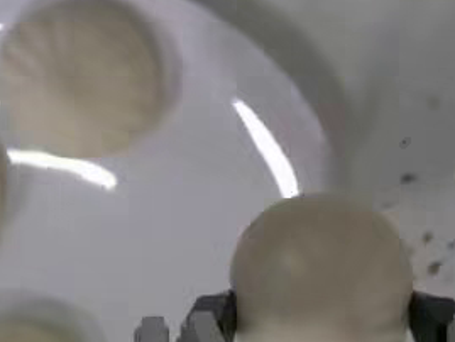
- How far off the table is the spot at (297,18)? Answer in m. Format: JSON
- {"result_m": 0.000}
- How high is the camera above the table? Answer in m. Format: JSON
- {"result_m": 0.364}
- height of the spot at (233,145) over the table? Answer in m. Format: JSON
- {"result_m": 0.023}
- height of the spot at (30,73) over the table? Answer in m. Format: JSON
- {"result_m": 0.015}
